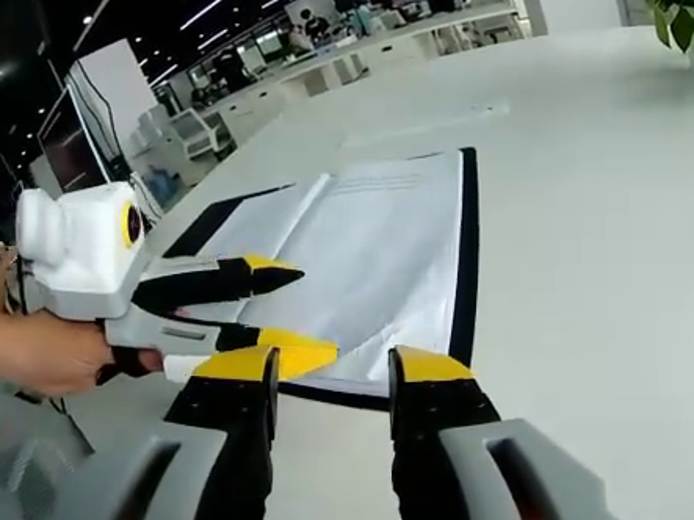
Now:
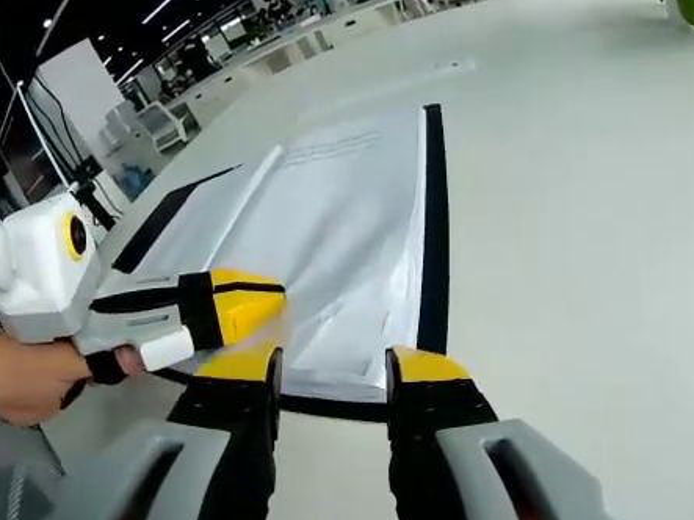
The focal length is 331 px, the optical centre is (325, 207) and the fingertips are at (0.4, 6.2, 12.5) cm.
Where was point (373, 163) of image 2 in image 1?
[414, 200]
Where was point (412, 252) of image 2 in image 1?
[447, 285]
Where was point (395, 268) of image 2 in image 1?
[435, 298]
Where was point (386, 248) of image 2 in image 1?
[424, 280]
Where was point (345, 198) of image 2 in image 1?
[388, 229]
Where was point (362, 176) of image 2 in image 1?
[404, 210]
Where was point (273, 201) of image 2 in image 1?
[322, 225]
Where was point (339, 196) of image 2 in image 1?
[383, 227]
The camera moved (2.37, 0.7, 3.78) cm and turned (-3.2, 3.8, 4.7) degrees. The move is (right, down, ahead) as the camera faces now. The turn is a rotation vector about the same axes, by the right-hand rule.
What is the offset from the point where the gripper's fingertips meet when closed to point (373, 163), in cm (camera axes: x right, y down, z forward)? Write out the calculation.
In image 1: (414, 200)
Lens distortion: too large to triangulate
Depth by eye ≈ 29.2 cm
Right of the camera = (x − centre x) × depth / focal length = (373 − 325) × 29.2 / 331 = 4.2 cm
Down from the camera = (y − centre y) × depth / focal length = (163 − 207) × 29.2 / 331 = -3.9 cm
From the fingertips = (right, down, depth) − fingertips = (4.2, -3.9, 29.2) − (0.4, 6.2, 12.5) = (3.8, -10.1, 16.7) cm
Would closing now pinch that exact spot? no
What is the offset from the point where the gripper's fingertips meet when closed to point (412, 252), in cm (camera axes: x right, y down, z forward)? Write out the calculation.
In image 1: (447, 285)
Lens distortion: too large to triangulate
Depth by eye ≈ 18.6 cm
Right of the camera ≈ 5.1 cm
Down from the camera ≈ 2.6 cm
From the fingertips = (right, down, depth) − fingertips = (5.1, 2.6, 18.6) − (0.4, 6.2, 12.5) = (4.7, -3.6, 6.1) cm
Would closing now pinch that exact spot? no
